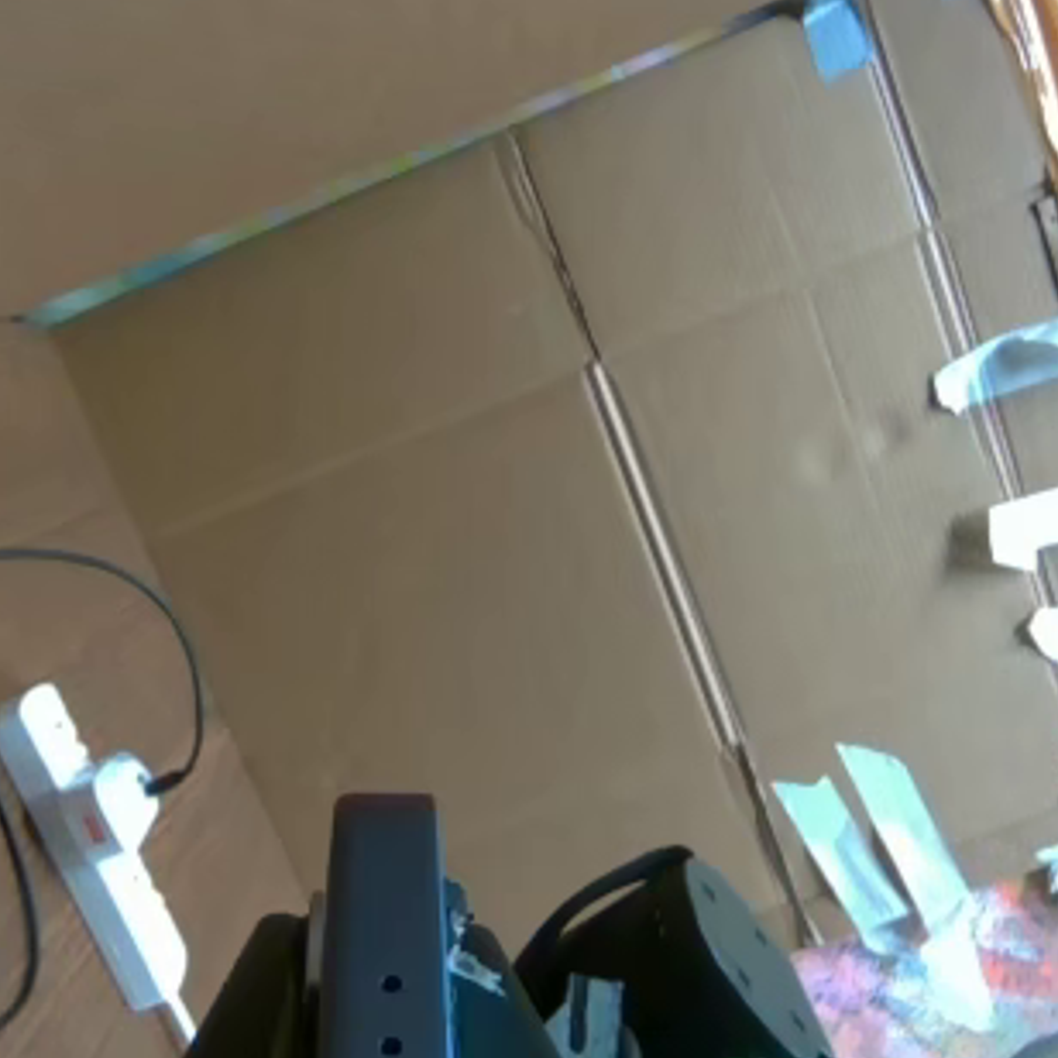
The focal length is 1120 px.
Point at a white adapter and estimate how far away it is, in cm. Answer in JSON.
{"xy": [91, 805], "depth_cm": 63.8}
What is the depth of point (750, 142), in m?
0.937
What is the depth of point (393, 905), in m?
0.071
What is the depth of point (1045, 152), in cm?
92.5
